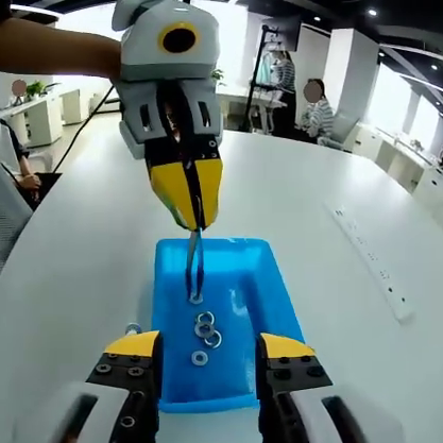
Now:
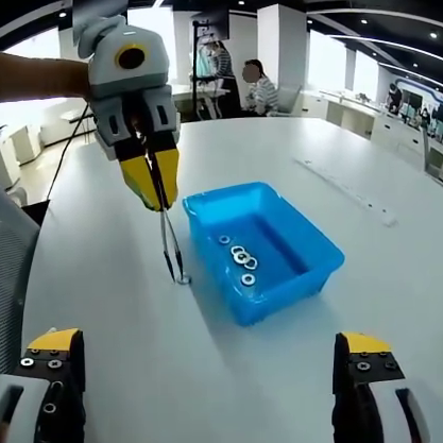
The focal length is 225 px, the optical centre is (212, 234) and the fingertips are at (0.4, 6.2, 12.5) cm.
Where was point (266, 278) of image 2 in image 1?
[220, 363]
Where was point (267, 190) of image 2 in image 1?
[266, 251]
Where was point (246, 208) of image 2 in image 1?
[239, 266]
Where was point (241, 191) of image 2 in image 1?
[236, 247]
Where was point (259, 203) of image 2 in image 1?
[256, 263]
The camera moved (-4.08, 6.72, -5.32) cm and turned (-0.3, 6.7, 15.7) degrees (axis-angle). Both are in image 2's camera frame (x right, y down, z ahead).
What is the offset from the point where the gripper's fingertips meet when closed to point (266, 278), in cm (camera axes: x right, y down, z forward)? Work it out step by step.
In image 1: (220, 363)
Lens distortion: too large to triangulate
Estimated depth ≈ 24.4 cm
Right of the camera ≈ 6.1 cm
Down from the camera ≈ 5.0 cm
From the fingertips = (right, down, depth) − fingertips = (6.1, 5.0, 24.4) − (0.4, 6.2, 12.5) = (5.7, -1.2, 11.9) cm
Between the fingers? no
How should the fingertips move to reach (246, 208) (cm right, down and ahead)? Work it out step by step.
In image 1: (239, 266)
Lens distortion: small
With the camera's turn undone = (239, 266) rotated by (0.3, -6.7, -15.7) degrees = (220, 260)
Shift in y = 260 − 208 = 52 px
Pixels from centre = 260 − 234 = 26 px
Depth = (focal length × move down − pixels from centre × move ahead) / shift = (225 × 6.72 − 26 × (-5.32)) / 52 = (1512 − (-138.32)) / 52 = 1650.32 / 52 = 31.7 cm
Right of the camera ≈ 5.0 cm
Down from the camera ≈ -3.7 cm
From the fingertips = (right, down, depth) − fingertips = (5.0, -3.7, 31.7) − (0.4, 6.2, 12.5) = (4.6, -9.9, 19.2) cm
Between the fingers? no
